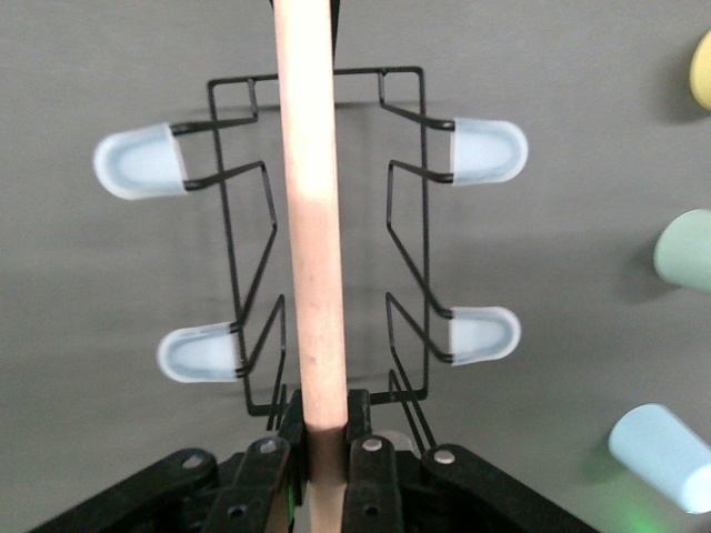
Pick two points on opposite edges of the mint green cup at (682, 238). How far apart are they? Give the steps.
True size ≈ 6.8 cm
Endpoints: (682, 214), (682, 285)
Size in the image = 285 - 214 = 71 px
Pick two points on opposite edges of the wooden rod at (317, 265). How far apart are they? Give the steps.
True size ≈ 1.3 cm
Endpoints: (293, 267), (340, 264)
Size in the image = √((340 - 293)² + (267 - 264)²) = 47 px
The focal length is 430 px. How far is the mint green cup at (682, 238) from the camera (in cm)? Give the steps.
Depth = focal length · true size / size in the image = 430 · 6.8 / 71 = 41.2 cm
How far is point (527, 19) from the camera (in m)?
0.335
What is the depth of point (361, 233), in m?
0.363
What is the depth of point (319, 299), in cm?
12.1
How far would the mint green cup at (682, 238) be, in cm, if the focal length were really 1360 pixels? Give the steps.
Depth = focal length · true size / size in the image = 1360 · 6.8 / 71 = 130.3 cm
